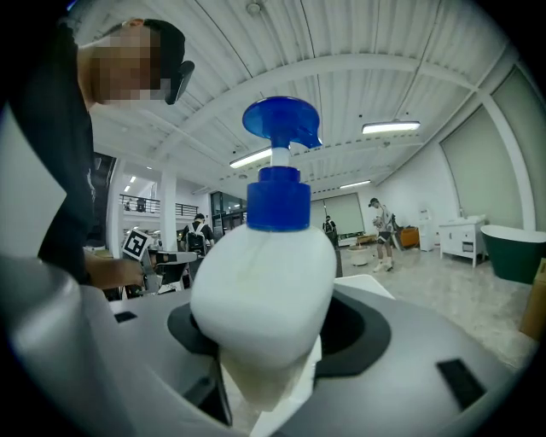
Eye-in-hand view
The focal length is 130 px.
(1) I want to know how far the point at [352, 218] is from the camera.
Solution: roughly 5.31 metres
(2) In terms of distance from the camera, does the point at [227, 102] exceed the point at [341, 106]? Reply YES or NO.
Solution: NO
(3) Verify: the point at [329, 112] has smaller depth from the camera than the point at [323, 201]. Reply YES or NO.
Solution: YES
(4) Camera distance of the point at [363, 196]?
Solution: roughly 5.06 metres
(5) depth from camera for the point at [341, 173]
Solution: roughly 4.10 metres
